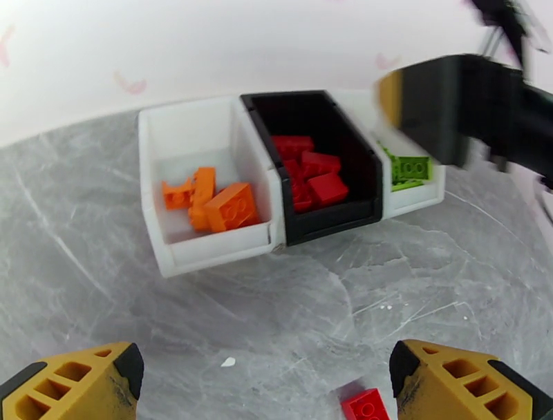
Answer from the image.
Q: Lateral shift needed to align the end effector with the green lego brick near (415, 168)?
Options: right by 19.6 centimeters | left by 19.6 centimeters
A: right by 19.6 centimeters
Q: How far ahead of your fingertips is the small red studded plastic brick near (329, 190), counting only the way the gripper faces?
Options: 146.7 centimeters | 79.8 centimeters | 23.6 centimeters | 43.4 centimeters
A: 23.6 centimeters
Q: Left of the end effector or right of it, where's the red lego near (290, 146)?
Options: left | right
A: right
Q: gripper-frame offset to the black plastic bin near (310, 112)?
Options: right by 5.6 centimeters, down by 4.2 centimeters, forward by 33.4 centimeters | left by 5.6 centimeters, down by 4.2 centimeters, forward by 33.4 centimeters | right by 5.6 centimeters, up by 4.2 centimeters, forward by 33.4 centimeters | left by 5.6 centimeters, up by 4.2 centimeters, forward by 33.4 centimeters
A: right by 5.6 centimeters, up by 4.2 centimeters, forward by 33.4 centimeters
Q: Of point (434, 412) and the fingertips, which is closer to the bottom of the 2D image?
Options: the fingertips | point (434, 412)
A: point (434, 412)
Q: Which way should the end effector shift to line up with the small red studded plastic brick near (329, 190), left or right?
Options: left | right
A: right
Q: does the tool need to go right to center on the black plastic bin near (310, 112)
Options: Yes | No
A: Yes
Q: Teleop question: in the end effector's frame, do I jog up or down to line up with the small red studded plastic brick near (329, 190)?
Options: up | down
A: down
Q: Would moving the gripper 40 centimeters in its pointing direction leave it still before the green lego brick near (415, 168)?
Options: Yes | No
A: No
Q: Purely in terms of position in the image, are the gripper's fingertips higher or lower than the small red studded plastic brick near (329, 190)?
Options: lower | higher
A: lower
